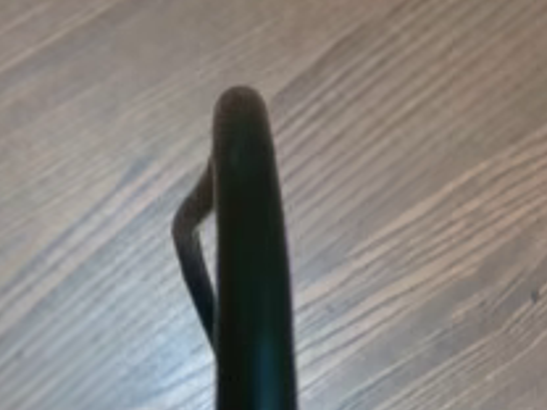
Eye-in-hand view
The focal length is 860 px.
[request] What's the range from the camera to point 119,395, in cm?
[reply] 48.2 centimeters.
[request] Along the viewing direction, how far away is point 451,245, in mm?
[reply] 539 millimeters.
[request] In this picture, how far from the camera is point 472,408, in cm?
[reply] 50.6 centimeters.
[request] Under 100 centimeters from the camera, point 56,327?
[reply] Yep.
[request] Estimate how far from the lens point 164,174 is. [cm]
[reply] 52.9 centimeters.
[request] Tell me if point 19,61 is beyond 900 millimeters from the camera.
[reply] Nope.
